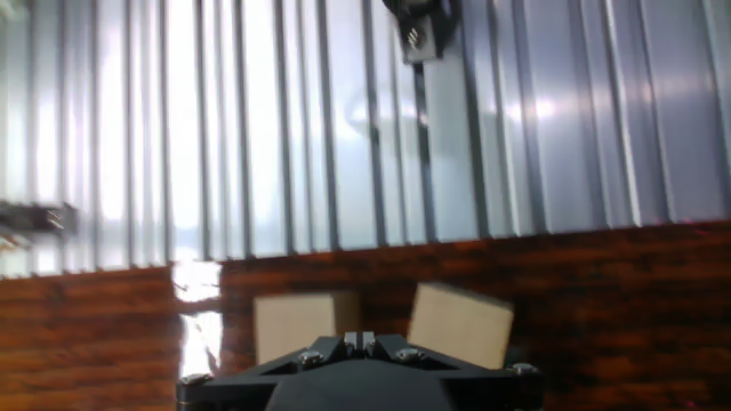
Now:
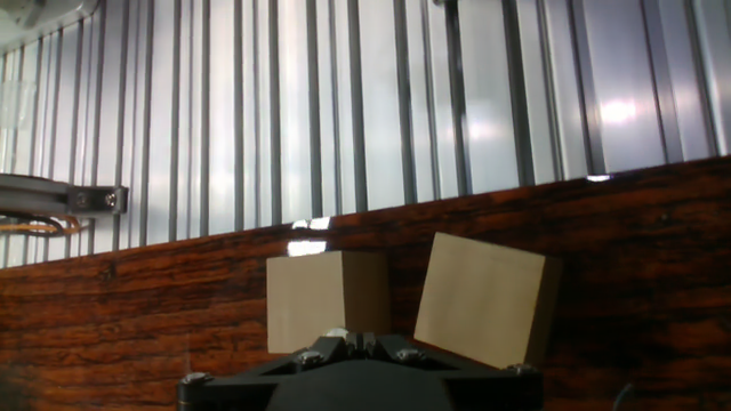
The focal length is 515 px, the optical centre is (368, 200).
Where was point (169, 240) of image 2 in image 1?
[127, 265]
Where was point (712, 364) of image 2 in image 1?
[625, 389]
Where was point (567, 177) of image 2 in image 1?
[517, 230]
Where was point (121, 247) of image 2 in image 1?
[68, 267]
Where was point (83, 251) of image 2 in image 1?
[24, 271]
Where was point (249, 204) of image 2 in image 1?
[216, 235]
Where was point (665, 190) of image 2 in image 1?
[595, 249]
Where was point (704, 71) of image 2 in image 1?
[628, 154]
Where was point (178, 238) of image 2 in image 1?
[137, 262]
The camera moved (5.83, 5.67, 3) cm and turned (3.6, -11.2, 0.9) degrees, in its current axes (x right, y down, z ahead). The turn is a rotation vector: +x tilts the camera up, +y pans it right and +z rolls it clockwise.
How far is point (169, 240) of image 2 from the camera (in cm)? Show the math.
In image 1: (127, 265)
Lens distortion: small
Without the rotation = (127, 265) rotated by (-3.6, 11.2, -0.9) degrees = (240, 296)
Parallax in x = 240 - 169 = 71 px
Pixels from centre = 240 - 368 = -128 px
Depth = (focal length · move right - pixels from centre · move ahead) / parallax = (515 · 5.83 - (-128) · 3) / 71 = (3002.45 - (-384)) / 71 = 3386.45 / 71 = 47.7 cm
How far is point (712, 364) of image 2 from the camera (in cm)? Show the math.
In image 1: (625, 389)
Lens distortion: small
Without the rotation = (625, 389) rotated by (-3.6, 11.2, -0.9) degrees = (780, 450)
Parallax in y = 450 - 364 = 86 px
Pixels from centre = 450 - 200 = 250 px
Depth = (focal length · move down - pixels from centre · move ahead) / parallax = (515 · 5.67 - 250 · 3) / 86 = (2920.05 - 750) / 86 = 2170.05 / 86 = 25.2 cm
